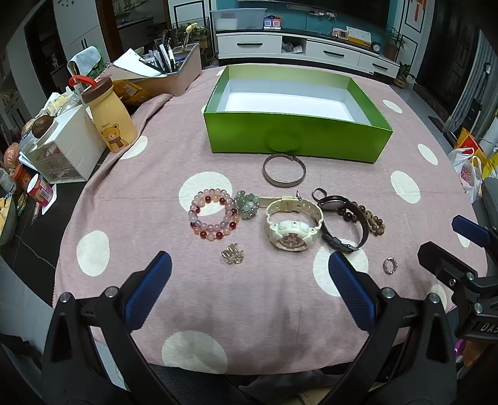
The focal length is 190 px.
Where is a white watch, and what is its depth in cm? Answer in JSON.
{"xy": [289, 235], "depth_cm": 17.9}
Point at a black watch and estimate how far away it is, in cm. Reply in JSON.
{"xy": [331, 203], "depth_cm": 20.8}
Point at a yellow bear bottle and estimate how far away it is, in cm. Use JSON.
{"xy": [113, 121], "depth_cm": 25.4}
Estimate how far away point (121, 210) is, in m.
0.232
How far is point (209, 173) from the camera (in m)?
0.265
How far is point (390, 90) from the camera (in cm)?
47.8
